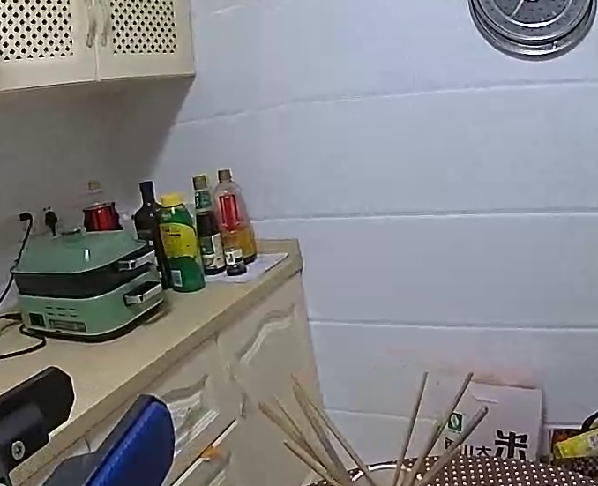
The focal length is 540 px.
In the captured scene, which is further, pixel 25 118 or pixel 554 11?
pixel 25 118

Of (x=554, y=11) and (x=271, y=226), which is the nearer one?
(x=554, y=11)

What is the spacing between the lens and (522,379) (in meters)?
1.196

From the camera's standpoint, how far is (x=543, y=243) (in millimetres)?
1090

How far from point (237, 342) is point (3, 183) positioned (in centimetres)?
68.4

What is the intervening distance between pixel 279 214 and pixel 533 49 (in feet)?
2.384

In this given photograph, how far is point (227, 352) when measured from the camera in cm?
110.1

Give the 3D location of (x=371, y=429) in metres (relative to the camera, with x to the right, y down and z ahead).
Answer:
(0.192, 0.518, 1.439)

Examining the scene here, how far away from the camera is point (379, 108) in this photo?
1180mm

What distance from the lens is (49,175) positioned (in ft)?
4.240

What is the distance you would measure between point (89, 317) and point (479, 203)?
2.756 ft

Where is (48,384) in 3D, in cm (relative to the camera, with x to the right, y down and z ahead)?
(-7.3, 4.0, 14.1)

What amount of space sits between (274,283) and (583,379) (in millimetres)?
770

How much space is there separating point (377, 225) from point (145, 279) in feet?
1.791

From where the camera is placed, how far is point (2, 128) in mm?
1150

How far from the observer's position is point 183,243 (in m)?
1.203

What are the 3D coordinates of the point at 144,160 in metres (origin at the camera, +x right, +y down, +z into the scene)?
(-0.456, -0.235, 1.528)

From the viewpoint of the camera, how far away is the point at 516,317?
45.80 inches

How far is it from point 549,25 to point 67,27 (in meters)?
0.989

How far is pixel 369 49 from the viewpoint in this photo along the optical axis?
115.1 centimetres

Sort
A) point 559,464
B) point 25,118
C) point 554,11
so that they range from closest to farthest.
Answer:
1. point 554,11
2. point 559,464
3. point 25,118

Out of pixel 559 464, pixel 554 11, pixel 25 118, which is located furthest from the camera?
pixel 25 118

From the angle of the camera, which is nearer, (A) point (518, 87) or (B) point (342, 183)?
(A) point (518, 87)
